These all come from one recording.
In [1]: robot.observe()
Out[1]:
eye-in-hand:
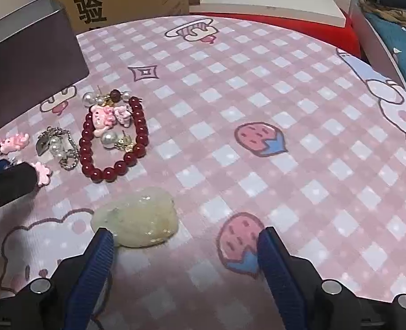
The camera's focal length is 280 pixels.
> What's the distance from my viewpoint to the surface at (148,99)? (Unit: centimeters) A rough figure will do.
About 19 cm
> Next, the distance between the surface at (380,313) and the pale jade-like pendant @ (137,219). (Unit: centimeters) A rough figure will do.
About 11 cm
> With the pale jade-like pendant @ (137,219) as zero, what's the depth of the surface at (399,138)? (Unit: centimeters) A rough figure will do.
About 3 cm
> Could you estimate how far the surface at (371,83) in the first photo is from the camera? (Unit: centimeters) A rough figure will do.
About 19 cm
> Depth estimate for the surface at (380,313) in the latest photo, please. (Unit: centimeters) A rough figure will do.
About 6 cm
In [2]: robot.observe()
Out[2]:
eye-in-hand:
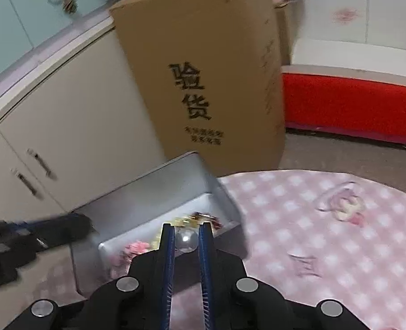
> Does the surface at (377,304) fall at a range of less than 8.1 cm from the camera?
No
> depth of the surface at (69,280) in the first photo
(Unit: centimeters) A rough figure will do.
About 8 cm
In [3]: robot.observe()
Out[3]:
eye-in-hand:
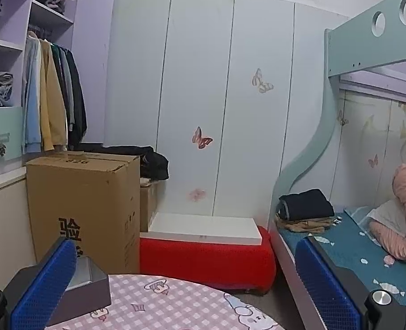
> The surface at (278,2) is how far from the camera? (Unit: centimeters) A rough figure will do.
About 152 cm
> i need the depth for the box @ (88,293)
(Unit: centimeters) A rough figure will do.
About 42 cm
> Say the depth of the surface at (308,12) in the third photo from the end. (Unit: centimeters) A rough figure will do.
About 97 cm
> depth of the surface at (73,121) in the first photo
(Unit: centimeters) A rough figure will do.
About 19 cm
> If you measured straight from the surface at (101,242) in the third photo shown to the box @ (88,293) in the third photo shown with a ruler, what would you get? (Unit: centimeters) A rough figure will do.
About 68 cm
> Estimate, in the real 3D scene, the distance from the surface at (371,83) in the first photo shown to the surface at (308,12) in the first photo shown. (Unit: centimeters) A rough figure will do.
About 102 cm
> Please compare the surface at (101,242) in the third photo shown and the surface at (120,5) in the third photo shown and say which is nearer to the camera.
The surface at (101,242) in the third photo shown
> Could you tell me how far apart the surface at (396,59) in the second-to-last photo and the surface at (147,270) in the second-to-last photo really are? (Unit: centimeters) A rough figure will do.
About 137 cm
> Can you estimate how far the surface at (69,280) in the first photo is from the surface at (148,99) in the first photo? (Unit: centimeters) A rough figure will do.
About 14 cm
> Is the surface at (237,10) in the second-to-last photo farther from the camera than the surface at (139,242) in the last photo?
No
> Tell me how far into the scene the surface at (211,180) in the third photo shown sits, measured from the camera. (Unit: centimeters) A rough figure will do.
About 175 cm
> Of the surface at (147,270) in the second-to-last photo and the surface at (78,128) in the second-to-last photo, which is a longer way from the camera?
The surface at (78,128) in the second-to-last photo
